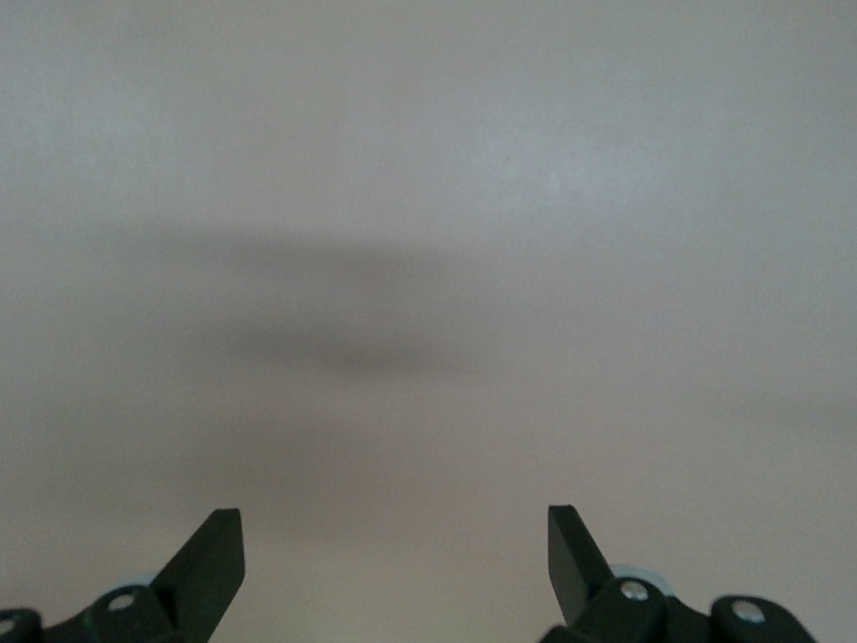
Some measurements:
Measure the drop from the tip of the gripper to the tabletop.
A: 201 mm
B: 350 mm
B
